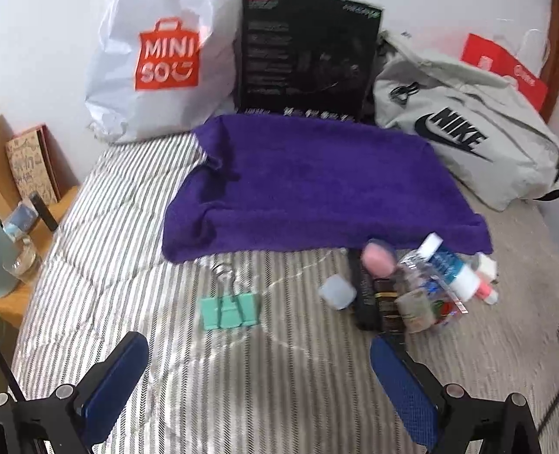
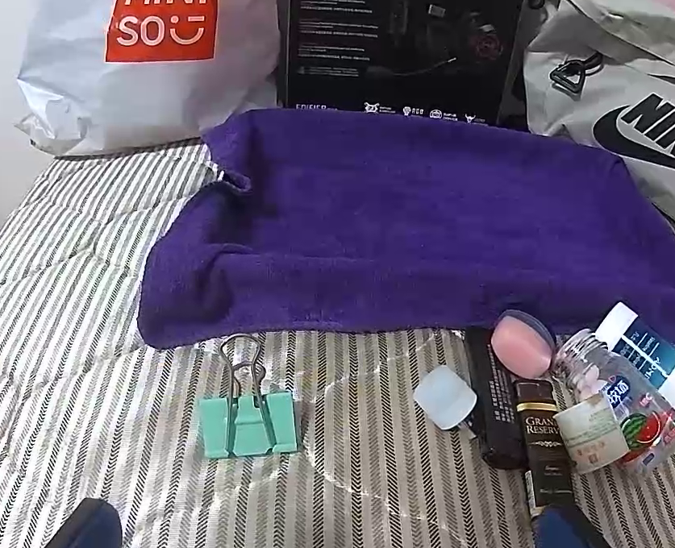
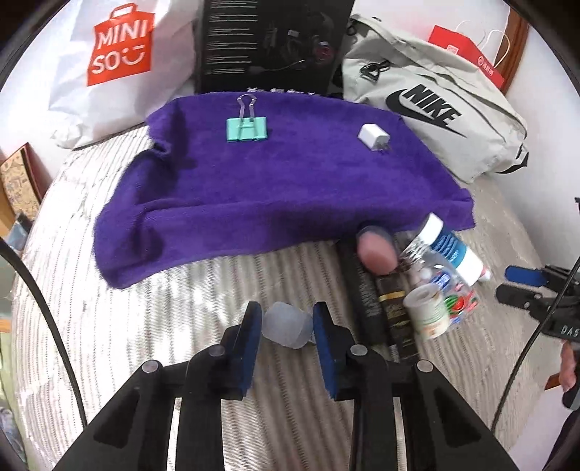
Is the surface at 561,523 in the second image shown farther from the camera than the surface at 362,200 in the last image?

no

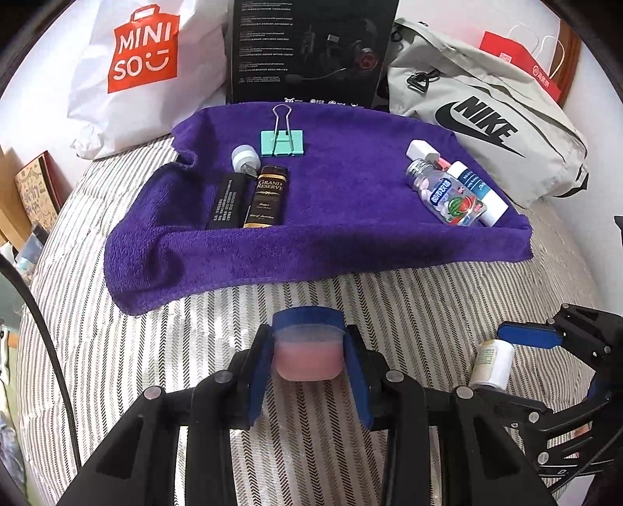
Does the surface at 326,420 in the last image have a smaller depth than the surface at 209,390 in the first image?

yes

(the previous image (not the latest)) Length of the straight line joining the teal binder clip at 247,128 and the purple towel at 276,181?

81 mm

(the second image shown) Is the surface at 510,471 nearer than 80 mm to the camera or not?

no

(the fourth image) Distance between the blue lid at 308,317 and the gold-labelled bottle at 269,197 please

99 mm

